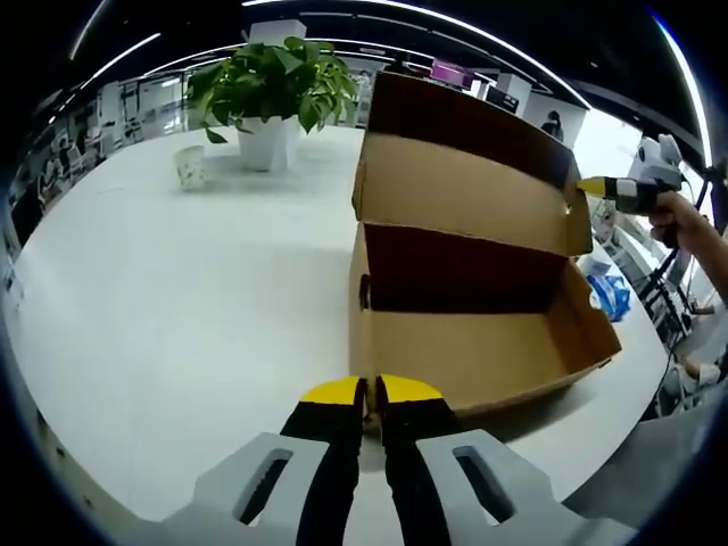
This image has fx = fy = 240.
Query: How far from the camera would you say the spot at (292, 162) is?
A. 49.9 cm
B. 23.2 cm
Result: A
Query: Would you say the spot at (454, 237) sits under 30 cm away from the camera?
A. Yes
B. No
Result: A
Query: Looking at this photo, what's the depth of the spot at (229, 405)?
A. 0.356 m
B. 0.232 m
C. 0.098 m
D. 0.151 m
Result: D
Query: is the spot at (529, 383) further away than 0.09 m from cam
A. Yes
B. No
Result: A
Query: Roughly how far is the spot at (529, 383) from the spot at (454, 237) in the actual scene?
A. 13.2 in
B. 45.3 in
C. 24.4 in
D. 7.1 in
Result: D
